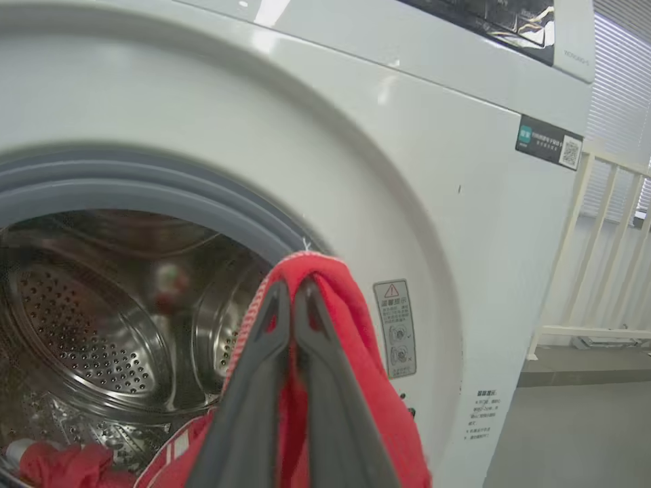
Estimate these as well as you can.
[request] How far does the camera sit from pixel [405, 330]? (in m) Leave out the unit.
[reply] 0.242
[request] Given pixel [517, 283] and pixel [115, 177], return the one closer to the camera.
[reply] pixel [115, 177]
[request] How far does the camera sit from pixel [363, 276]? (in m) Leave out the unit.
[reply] 0.220
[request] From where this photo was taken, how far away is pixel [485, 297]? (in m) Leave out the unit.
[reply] 0.239
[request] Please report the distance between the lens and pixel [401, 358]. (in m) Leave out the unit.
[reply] 0.248
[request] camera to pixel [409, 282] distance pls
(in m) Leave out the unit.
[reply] 0.232
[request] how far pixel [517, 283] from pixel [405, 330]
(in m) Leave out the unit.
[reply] 0.081
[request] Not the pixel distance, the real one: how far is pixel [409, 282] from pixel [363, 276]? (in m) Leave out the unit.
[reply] 0.034
